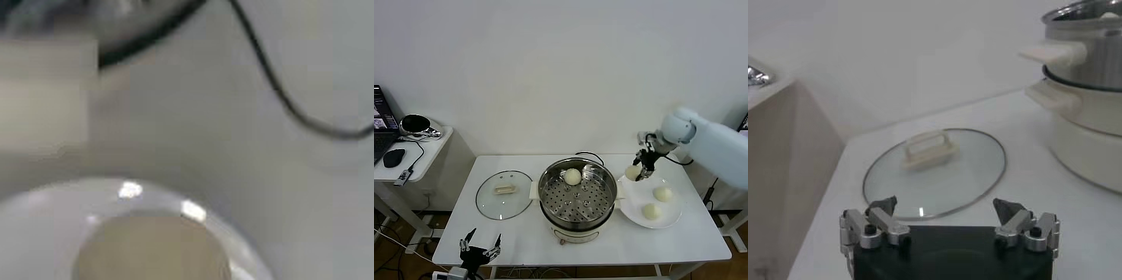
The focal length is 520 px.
I need to know which of pixel <176, 62> and pixel <49, 95> is farther from the camera.
pixel <176, 62>
How far is the held baozi at pixel <151, 279> from where the picture was taken? [mm] Just the number.
220
Please tell me the depth of pixel <341, 136> as seen from the camera. [mm] Just the number.
468
If I'm looking through this camera, how far away is pixel <322, 5>? [mm] Just the number.
484
Please report the distance between the lens and pixel <59, 74>. [mm] Just the number.
204
